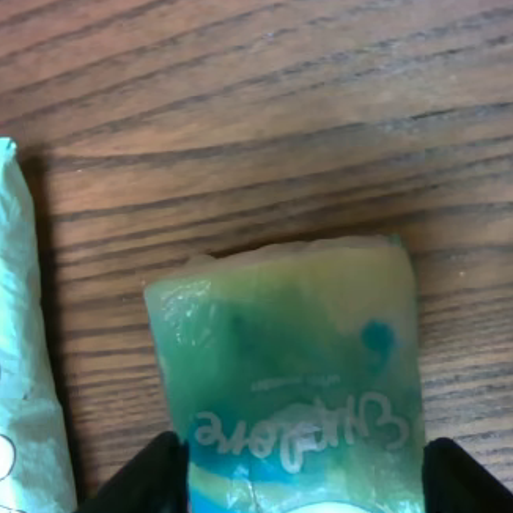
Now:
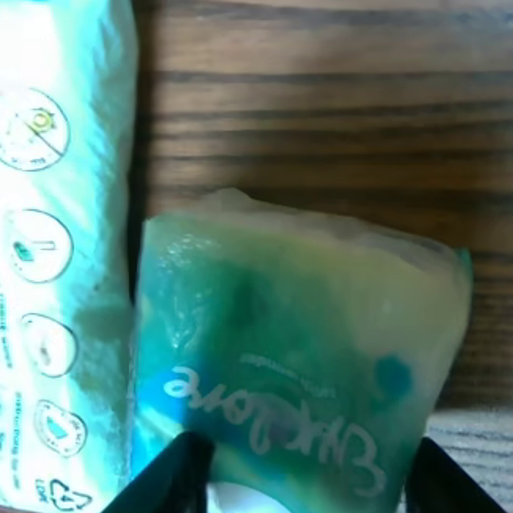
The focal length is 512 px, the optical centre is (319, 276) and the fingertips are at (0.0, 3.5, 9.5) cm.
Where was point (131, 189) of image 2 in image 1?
[44, 312]
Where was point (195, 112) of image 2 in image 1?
[89, 241]
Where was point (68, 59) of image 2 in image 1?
out of view
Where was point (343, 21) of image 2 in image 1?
[189, 157]
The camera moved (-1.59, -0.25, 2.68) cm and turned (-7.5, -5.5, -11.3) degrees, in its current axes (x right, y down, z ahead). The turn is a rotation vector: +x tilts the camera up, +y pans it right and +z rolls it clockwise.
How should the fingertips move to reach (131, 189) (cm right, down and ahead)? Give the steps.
In image 1: (44, 312)
Lens distortion: small, but the point shifts too little to triangulate reliably
Depth: about 10.8 cm
Right of the camera = (x - centre x) * depth / focal length = (131 - 319) * 10.8 / 512 = -4.0 cm
Down from the camera = (y - centre y) * depth / focal length = (189 - 276) * 10.8 / 512 = -1.8 cm
Offset = (right, down, depth) - fingertips = (-4.0, -1.8, 10.8) - (0.0, 3.5, 9.5) = (-4.0, -5.3, 1.3) cm
Between the fingers? no
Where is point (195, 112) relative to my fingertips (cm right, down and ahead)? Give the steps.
In image 1: (89, 241)
Lens distortion: small
Corrected for the turn = (89, 241) rotated by (7.5, 5.5, 11.3) degrees = (159, 136)
Shift in x = 159 - 195 = -36 px
Pixels from centre = 159 - 319 = -160 px
Depth = (focal length * move right - pixels from centre * move ahead) / shift = (512 * (-1.59) - (-160) * 2.68) / (-36) = (-814.08 - (-428.8)) / (-36) = -385.28 / (-36) = 10.7 cm
Right of the camera = (x - centre x) * depth / focal length = (195 - 319) * 10.7 / 512 = -2.6 cm
Down from the camera = (y - centre y) * depth / focal length = (112 - 276) * 10.7 / 512 = -3.4 cm
Offset = (right, down, depth) - fingertips = (-2.6, -3.4, 10.7) - (0.0, 3.5, 9.5) = (-2.6, -6.9, 1.2) cm
Between the fingers? no
